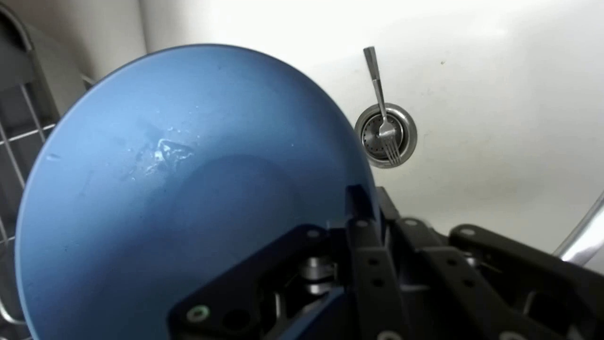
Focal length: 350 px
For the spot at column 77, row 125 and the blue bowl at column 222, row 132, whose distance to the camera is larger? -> That would be the blue bowl at column 222, row 132.
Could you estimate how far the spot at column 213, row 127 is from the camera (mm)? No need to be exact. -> The spot at column 213, row 127 sits about 207 mm away.
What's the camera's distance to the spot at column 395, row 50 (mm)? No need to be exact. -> Approximately 593 mm.
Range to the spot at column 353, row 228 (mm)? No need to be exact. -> Depth: 125 mm.
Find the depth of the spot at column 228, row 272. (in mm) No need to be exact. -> It's roughly 101 mm from the lens.
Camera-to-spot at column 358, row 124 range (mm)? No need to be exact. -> About 595 mm.
